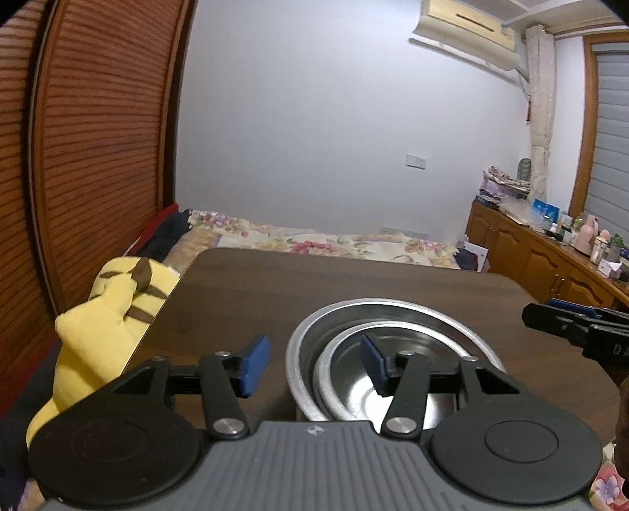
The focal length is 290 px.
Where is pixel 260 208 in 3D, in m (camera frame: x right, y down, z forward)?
(-0.438, -0.499, 2.211)

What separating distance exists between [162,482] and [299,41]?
2.35 metres

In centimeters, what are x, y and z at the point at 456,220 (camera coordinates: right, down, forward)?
(119.3, -44.3, 228.4)

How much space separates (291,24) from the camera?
5.152 ft

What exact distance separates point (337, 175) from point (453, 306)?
6.076ft

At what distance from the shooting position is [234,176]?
6.863 ft

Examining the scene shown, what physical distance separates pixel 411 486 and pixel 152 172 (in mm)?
1283

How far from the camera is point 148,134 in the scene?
0.91m

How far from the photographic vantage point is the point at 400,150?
6.691ft

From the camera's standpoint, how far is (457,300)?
47.0 centimetres

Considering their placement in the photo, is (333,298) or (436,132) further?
(436,132)

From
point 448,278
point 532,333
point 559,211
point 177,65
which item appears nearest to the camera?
point 532,333

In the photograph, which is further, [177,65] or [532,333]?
[177,65]

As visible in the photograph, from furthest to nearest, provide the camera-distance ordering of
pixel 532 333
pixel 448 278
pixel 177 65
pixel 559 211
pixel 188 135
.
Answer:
pixel 188 135 → pixel 559 211 → pixel 177 65 → pixel 448 278 → pixel 532 333

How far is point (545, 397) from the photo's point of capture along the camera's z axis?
10.17 inches

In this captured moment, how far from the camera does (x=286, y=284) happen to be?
1.469ft

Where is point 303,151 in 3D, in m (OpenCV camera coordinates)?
(-0.100, -0.890, 2.034)

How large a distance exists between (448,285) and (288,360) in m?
0.42

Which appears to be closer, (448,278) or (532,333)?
(532,333)

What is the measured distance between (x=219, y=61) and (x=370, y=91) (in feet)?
3.81

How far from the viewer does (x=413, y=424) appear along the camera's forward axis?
0.196 feet

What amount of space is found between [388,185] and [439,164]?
0.46 meters

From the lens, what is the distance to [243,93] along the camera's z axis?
180.8cm
